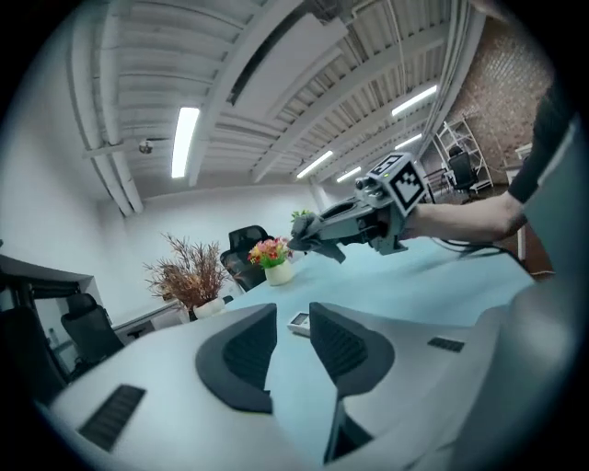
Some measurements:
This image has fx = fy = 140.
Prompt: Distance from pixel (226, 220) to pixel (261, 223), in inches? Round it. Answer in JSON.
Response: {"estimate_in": 38}

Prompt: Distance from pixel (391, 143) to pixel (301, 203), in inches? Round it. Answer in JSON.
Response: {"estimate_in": 176}

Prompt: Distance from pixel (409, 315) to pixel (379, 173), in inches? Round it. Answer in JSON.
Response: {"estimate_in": 8}

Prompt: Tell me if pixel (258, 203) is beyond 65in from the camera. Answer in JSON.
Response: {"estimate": true}

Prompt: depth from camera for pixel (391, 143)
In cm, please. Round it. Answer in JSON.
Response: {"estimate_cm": 437}

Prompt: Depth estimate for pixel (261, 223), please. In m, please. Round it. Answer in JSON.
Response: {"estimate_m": 3.81}

